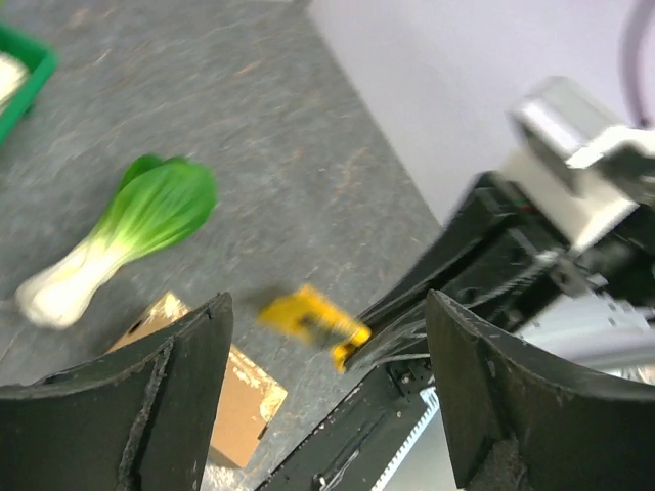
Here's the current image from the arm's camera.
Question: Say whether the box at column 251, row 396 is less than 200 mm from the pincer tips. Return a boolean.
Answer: False

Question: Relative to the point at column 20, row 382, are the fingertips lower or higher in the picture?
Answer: Higher

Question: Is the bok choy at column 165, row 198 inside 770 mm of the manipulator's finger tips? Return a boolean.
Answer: True

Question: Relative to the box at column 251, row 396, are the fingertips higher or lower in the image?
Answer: Higher

